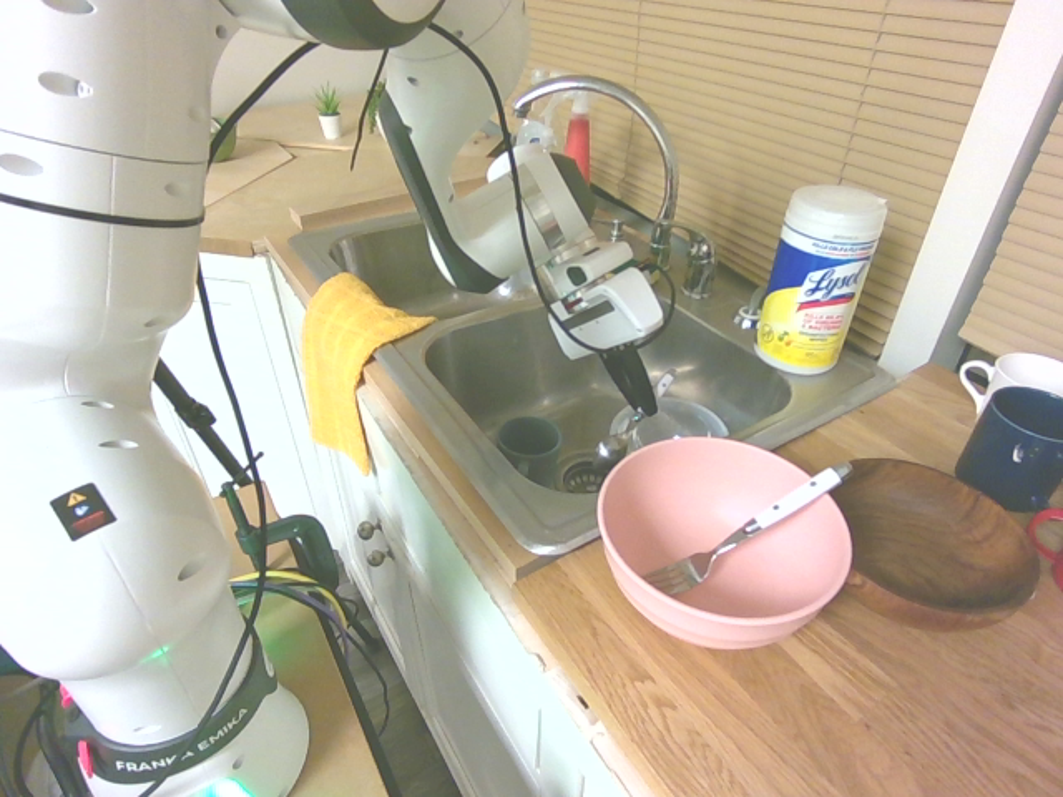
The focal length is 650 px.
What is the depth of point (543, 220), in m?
0.65
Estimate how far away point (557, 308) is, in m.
0.83
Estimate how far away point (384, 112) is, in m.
0.51
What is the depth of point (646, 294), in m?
0.71
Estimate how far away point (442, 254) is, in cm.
64.7
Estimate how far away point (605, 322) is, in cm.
75.3
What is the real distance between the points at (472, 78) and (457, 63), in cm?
1.8
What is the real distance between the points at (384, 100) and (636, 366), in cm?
42.0
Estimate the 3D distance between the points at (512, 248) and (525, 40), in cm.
21.4
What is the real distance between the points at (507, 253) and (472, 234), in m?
0.04
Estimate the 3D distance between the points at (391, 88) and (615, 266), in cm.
30.6
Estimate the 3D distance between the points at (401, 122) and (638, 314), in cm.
31.8
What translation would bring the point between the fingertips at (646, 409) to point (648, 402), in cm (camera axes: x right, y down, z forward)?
0.0, -0.8, -1.0
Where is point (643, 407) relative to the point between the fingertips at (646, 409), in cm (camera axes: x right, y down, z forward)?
-0.7, -0.2, -1.3
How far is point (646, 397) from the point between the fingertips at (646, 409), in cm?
1.9
